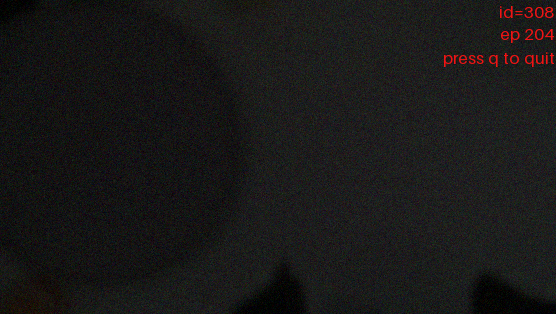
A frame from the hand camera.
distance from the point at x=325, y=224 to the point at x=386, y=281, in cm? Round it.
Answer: 7 cm
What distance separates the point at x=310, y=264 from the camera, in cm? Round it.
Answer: 55 cm
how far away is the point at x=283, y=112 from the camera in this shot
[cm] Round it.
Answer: 55 cm
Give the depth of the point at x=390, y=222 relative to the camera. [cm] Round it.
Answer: 55 cm
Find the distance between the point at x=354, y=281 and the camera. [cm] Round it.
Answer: 55 cm
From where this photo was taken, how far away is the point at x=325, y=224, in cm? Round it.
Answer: 55 cm
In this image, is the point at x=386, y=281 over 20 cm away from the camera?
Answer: yes
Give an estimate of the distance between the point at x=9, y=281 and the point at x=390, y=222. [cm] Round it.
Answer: 32 cm
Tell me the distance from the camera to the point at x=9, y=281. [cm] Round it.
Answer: 53 cm
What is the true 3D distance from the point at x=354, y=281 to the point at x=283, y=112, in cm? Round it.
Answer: 15 cm
